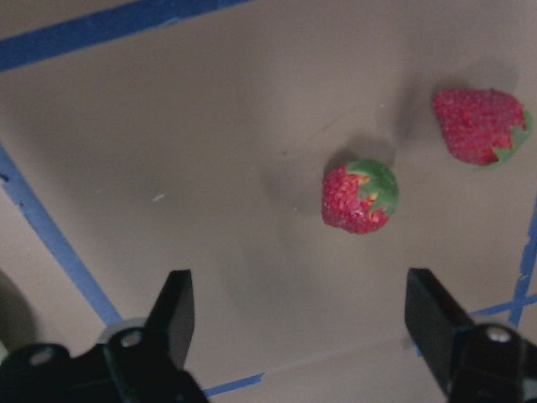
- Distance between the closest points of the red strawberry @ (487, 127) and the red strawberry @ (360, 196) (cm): 2.5 centimeters
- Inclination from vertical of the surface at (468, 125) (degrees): 36°
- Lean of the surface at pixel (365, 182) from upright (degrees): 39°
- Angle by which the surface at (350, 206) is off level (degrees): 38°
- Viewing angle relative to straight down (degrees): 40°
